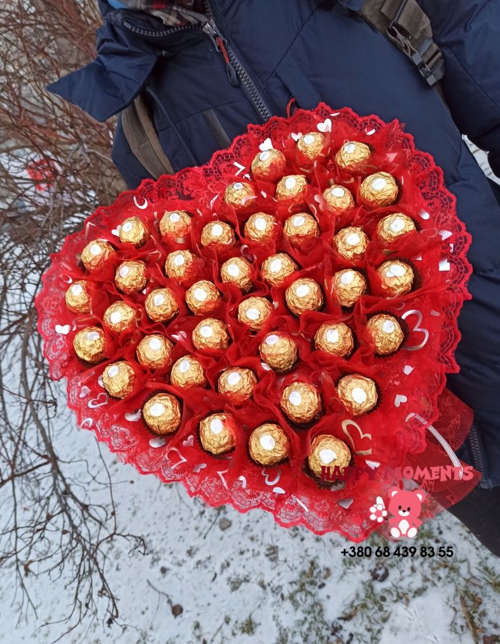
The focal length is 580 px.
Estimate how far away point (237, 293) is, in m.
0.464
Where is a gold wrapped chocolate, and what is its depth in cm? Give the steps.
Pixel: (162, 413)
Edges: (158, 393), (166, 433)
Size in the image = √((166 − 158)² + (433 − 393)²) = 41 px
True size ≈ 3.1 cm
Distance = focal length × true size / size in the image = 580 × 3.1 / 41 = 43.9 cm
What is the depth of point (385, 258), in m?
0.442
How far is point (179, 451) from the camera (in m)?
0.445
